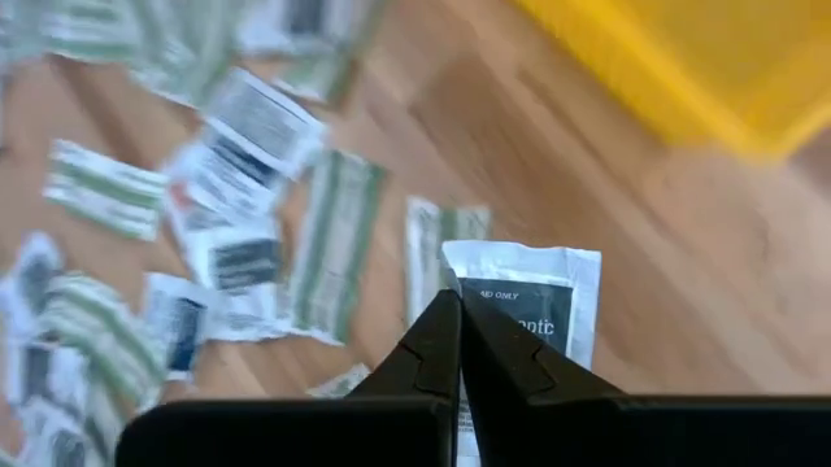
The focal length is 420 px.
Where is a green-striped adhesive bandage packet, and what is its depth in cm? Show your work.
Location: (339, 221)
Opposite edges: (312, 337), (353, 156)
Apparent span = √((353 - 312)² + (337 - 156)²) = 186 px
Actual span ≈ 8.1 cm
Depth = focal length · actual span / apparent span = 420 · 8.1 / 186 = 18.3 cm
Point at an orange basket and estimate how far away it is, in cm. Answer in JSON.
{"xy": [714, 65], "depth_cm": 15.1}
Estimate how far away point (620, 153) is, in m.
0.160
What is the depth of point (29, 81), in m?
0.236
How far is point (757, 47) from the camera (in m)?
0.148
